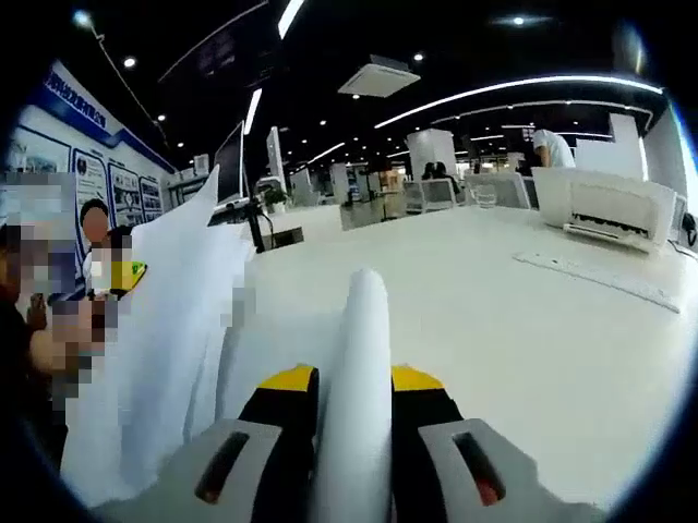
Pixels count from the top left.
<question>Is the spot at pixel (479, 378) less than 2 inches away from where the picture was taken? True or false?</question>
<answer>false</answer>
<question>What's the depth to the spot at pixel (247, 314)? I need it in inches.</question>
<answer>9.2 inches</answer>
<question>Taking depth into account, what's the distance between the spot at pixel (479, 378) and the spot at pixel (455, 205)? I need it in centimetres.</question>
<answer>279.8 centimetres</answer>
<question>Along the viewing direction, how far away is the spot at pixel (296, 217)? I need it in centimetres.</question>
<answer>188.8 centimetres</answer>
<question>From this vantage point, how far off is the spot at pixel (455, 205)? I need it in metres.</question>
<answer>2.509 metres</answer>
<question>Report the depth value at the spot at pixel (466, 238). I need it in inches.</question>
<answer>15.8 inches</answer>
